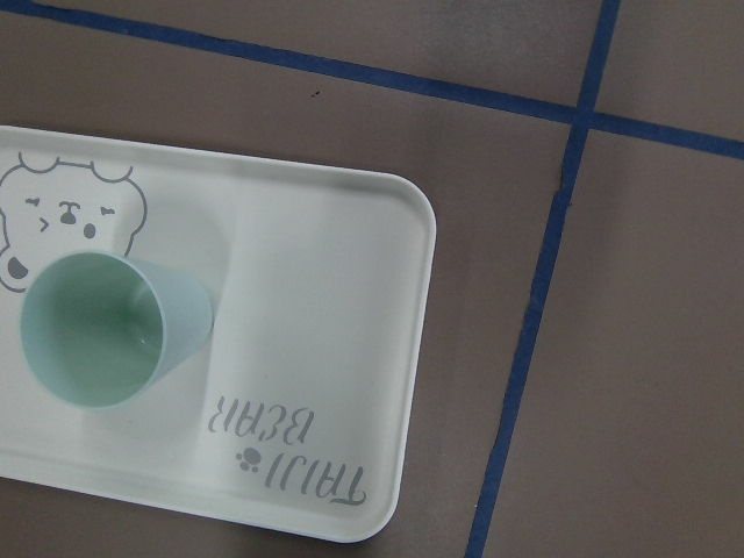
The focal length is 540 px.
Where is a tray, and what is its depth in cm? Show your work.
Location: (274, 430)
Edge pixels: (176, 509), (221, 154)
Apparent size = √((221 - 176)² + (509 - 154)²) = 358 px
Actual size ≈ 22.3 cm
Depth = focal length · actual size / apparent size = 540 · 22.3 / 358 = 33.6 cm
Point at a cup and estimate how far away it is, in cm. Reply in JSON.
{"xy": [109, 322], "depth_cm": 32.3}
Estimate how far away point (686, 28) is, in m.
0.308
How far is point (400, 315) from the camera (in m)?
0.325
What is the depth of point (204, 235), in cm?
33.6
